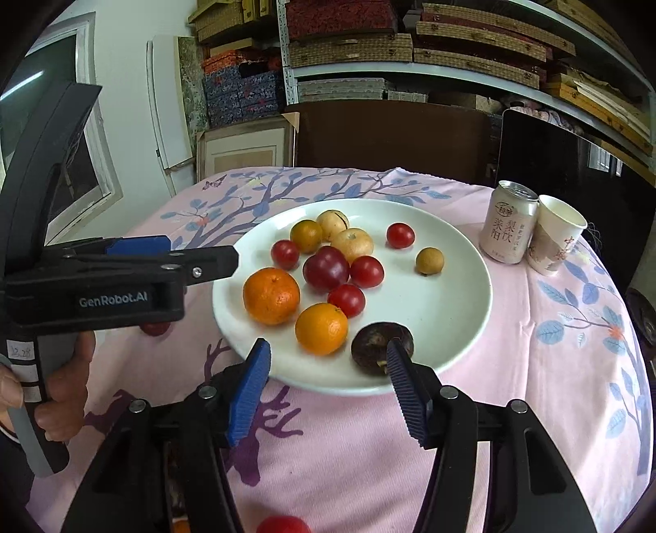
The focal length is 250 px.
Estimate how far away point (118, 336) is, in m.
0.208
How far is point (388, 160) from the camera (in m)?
0.946
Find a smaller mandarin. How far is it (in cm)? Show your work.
Pixel: (321, 329)
Endpoints: (302, 348), (341, 310)
Size in the image = √((341 − 302)² + (348 − 310)²) = 54 px
Physical size ≈ 3.8 cm
Distance = focal length × physical size ÷ size in the image = 250 × 3.8 ÷ 54 = 17.6 cm
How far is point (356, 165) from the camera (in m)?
1.010
